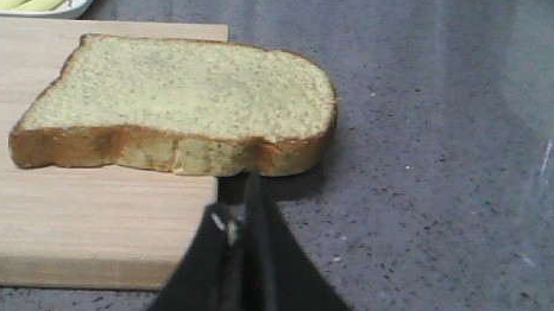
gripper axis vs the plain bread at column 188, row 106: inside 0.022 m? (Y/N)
N
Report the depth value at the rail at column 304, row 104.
There isn't a rail in this view.
